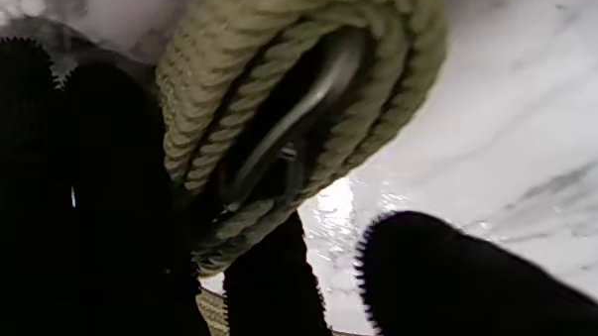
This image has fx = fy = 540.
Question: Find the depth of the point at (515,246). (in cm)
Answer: Maybe 26.7 centimetres.

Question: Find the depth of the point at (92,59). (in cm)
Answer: Maybe 12.2 centimetres.

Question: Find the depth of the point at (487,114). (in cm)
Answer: Maybe 17.1 centimetres.

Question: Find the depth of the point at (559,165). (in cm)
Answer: Maybe 20.5 centimetres.

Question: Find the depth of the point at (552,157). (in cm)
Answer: Maybe 20.0 centimetres.

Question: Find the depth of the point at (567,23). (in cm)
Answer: Maybe 14.2 centimetres.

